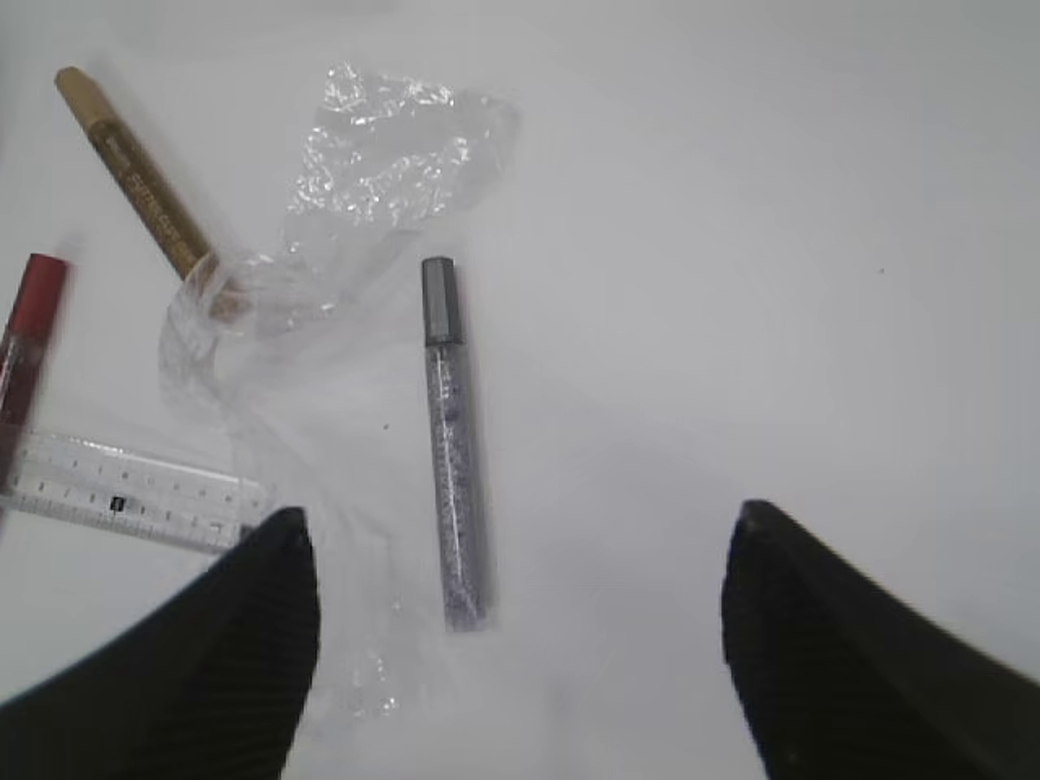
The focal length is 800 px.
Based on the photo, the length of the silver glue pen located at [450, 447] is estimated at 13.0 cm.
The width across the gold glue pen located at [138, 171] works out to 1.7 cm.
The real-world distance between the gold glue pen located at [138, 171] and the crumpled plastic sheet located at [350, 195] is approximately 8.3 cm.
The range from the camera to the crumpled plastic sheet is 31.0 cm.
